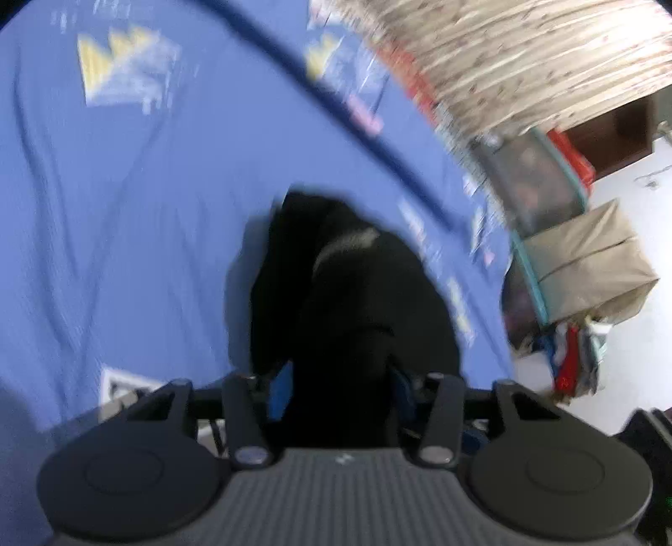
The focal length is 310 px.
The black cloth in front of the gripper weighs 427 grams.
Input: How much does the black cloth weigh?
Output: 427 grams
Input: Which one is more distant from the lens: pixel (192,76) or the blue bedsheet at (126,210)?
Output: That would be pixel (192,76).
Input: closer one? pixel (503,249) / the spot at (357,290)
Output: The spot at (357,290), I think.
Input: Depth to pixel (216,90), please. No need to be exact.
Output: Around 23cm.
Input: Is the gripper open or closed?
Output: Partly open, around dark fabric
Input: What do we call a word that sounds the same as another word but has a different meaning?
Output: It is called a homophone.
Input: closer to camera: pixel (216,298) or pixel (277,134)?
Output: pixel (216,298)
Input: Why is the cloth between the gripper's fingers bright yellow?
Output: It isn't yellow; it's black.
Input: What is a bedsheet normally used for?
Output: It covers a mattress so that people can sleep on a clean, soft surface.
